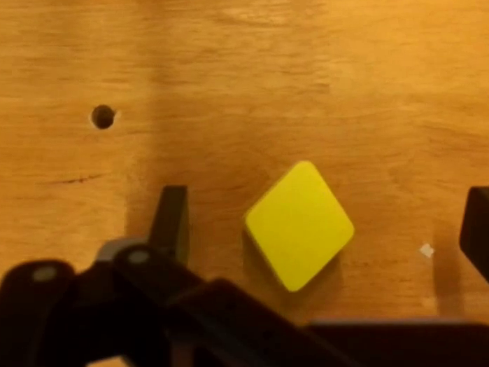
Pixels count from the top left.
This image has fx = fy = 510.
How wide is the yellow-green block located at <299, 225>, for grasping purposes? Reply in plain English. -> Approximately 3.2 cm.
